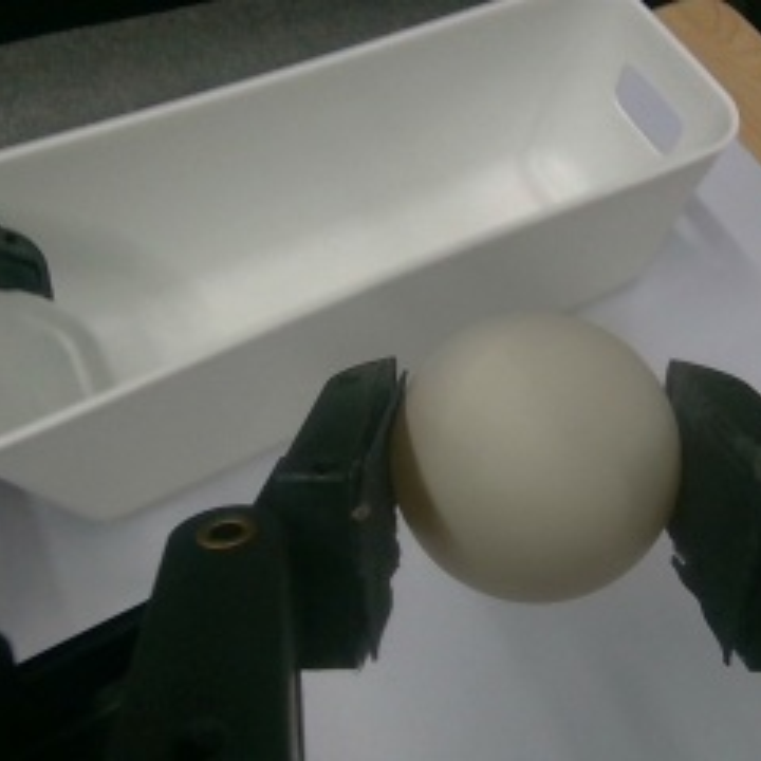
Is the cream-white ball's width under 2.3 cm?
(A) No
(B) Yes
(A)
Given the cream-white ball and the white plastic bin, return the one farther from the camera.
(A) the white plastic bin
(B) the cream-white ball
(A)
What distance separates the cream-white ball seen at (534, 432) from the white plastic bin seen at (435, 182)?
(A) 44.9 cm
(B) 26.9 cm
(B)
